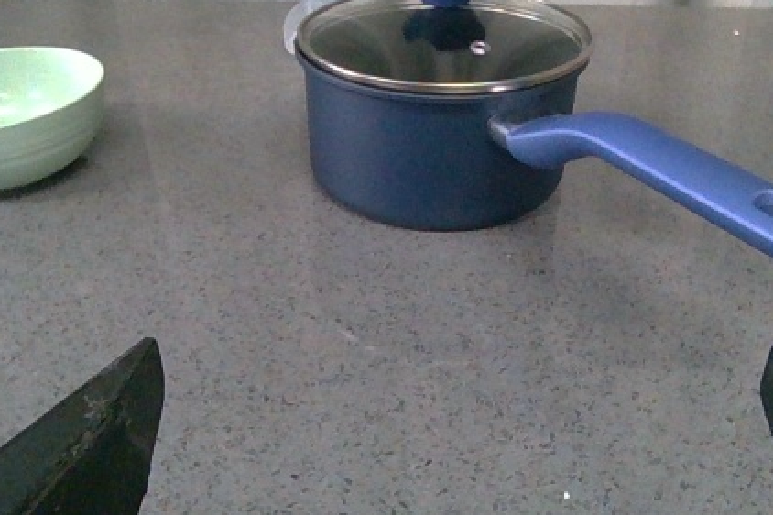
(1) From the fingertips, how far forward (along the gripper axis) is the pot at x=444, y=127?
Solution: 10.0 in
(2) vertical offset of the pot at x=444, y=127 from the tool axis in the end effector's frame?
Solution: down 3.2 in
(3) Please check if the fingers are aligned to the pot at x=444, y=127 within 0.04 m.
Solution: no
